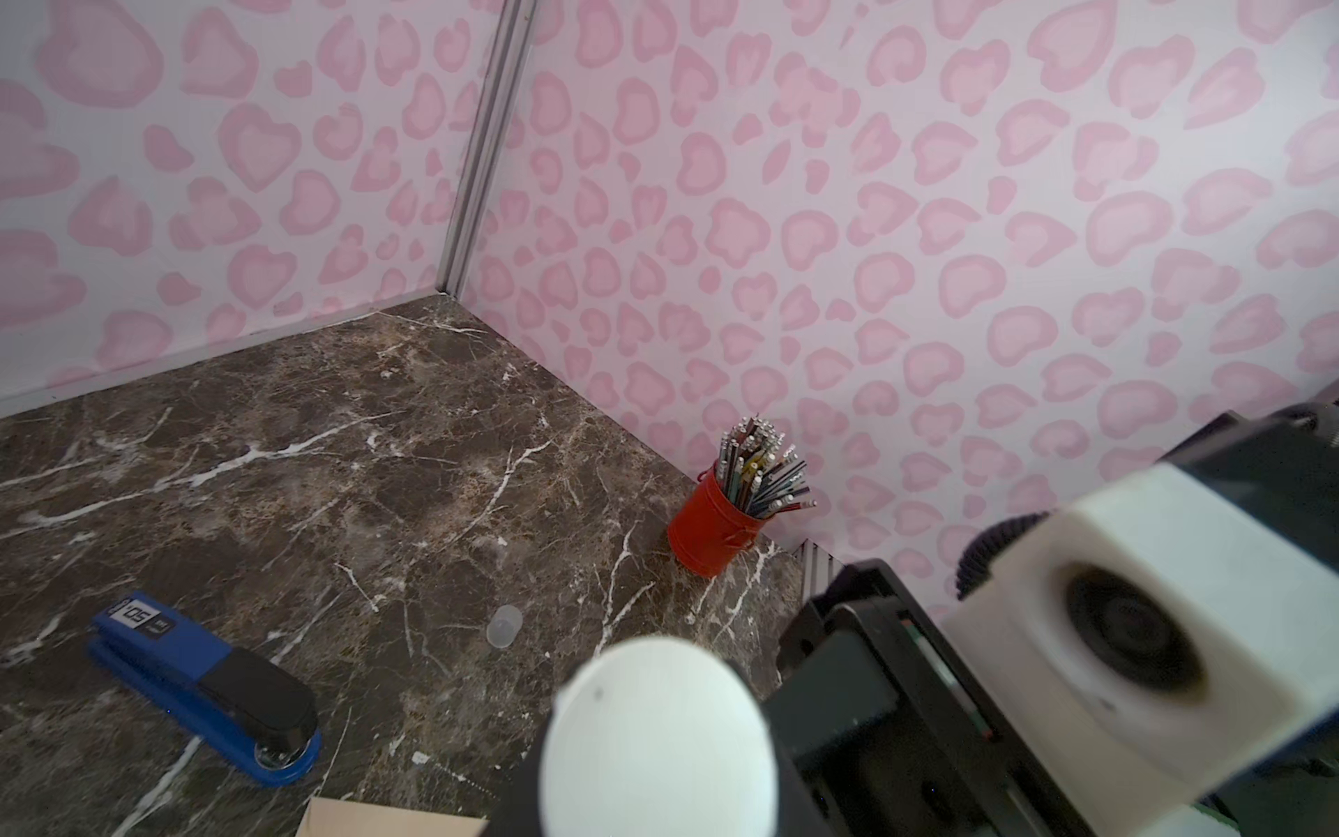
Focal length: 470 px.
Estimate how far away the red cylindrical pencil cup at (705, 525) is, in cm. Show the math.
Actual span ≈ 8.2 cm
Edges: (684, 505), (735, 554)
Apparent span = √((735 − 684)² + (554 − 505)²) = 71 px
Distance from the camera = focal length × actual span / apparent span = 470 × 8.2 / 71 = 54.3 cm
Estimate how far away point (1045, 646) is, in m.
0.086
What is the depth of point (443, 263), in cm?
77.0
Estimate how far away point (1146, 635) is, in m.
0.072
